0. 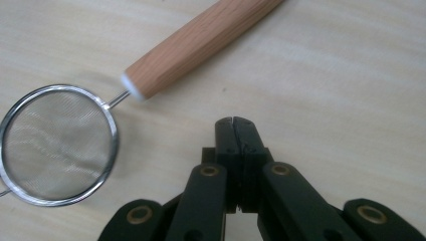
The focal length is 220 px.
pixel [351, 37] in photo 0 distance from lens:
135 mm
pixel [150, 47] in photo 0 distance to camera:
148 mm
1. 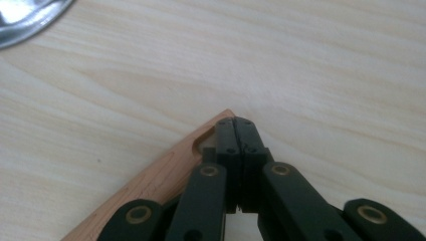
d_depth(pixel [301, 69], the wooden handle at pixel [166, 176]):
26 mm
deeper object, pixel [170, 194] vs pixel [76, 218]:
Pixel [76, 218]
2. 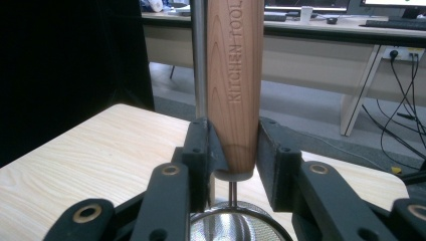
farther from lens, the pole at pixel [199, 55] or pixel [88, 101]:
Pixel [88, 101]
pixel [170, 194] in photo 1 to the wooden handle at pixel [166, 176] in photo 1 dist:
8 mm
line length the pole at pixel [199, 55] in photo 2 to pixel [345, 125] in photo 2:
1618 mm
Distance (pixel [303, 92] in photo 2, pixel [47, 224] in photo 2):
2131 mm
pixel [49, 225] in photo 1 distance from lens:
126 mm
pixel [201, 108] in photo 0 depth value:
146 mm
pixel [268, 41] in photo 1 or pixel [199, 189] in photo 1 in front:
Pixel [199, 189] in photo 1
